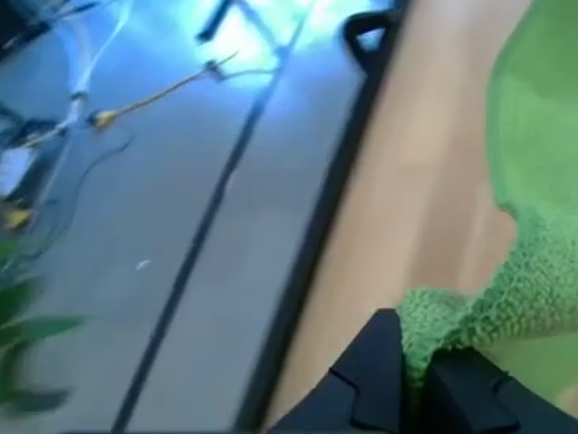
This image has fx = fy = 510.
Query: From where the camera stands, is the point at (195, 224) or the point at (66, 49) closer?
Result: point at (195, 224)
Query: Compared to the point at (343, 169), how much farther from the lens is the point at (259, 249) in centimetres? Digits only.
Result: 136
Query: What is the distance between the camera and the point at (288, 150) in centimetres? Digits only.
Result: 210
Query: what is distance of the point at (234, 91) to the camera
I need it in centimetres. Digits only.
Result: 253
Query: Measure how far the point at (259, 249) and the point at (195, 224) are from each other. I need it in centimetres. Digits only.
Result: 40
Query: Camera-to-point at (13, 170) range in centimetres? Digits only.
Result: 320
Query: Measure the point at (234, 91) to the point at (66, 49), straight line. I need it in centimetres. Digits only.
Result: 220
